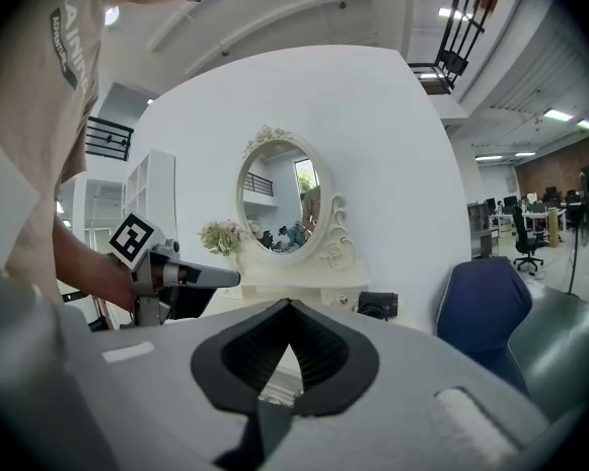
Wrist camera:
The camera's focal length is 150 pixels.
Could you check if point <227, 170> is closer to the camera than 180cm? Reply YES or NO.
YES
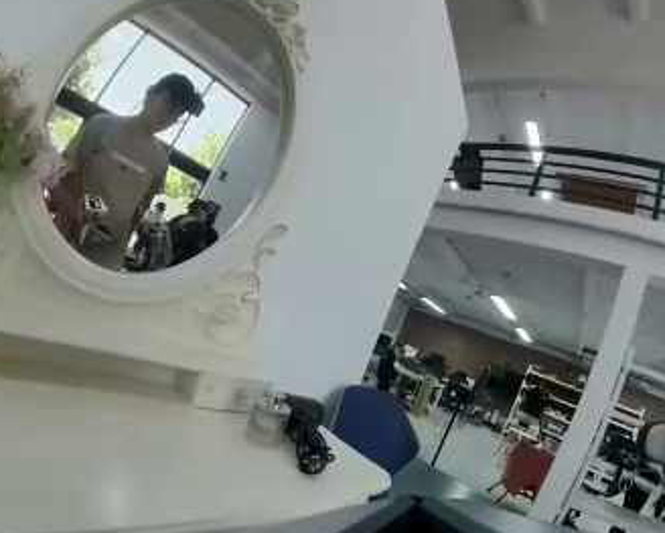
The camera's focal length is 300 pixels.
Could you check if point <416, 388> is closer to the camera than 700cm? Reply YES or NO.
YES
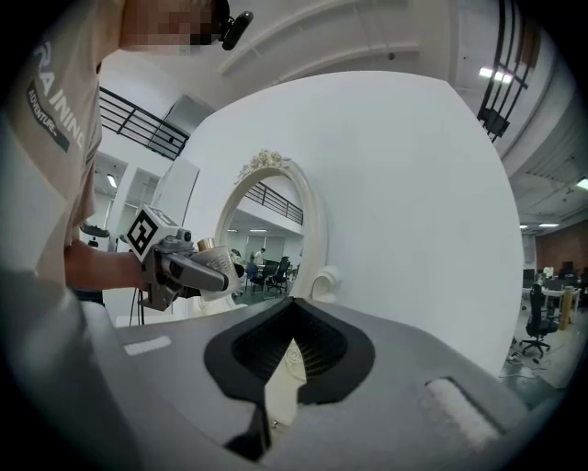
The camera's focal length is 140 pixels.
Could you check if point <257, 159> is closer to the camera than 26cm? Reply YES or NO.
NO
